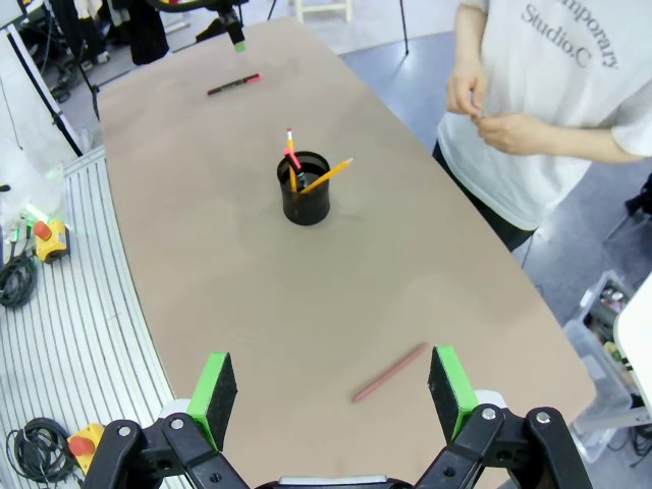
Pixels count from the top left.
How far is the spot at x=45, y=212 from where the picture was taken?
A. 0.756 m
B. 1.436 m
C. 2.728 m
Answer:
A
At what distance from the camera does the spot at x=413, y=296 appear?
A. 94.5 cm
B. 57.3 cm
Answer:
B
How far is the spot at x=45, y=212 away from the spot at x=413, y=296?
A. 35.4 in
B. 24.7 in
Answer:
A
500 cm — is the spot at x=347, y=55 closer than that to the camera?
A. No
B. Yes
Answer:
B
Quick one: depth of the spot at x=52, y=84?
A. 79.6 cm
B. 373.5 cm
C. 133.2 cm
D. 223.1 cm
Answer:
D
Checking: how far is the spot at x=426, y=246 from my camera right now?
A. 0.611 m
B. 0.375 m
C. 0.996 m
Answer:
A
